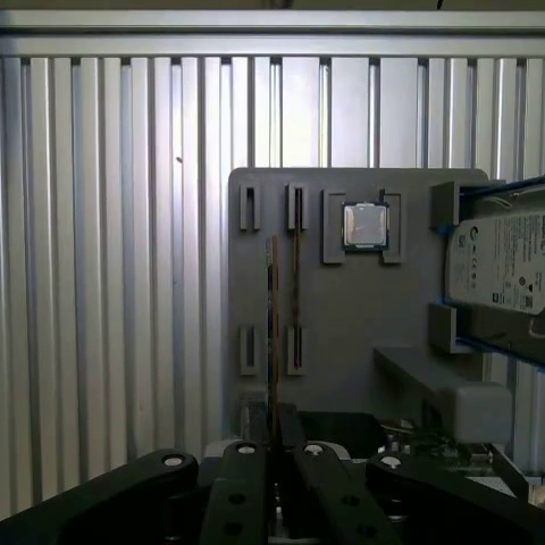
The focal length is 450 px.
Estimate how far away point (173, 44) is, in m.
0.35
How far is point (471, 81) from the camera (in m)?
0.36
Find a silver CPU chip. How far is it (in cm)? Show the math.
Position in the image: (365, 218)
Endpoints: (365, 202), (365, 248)
Apparent size = 248 - 202 = 46 px
True size ≈ 3.4 cm
Distance from the camera = focal length × true size / apparent size = 450 × 3.4 / 46 = 33.3 cm
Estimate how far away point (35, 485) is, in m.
0.37
